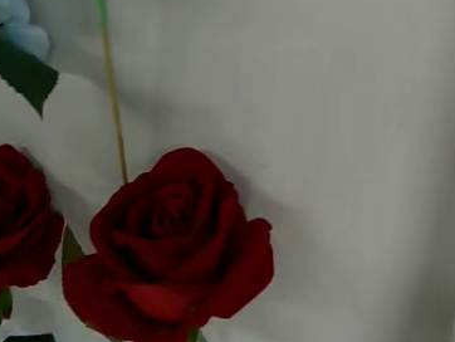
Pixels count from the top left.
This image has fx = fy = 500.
### Do you know how wide the red flower is? Report lengths in centimeters. No need to be exact.
~9 cm

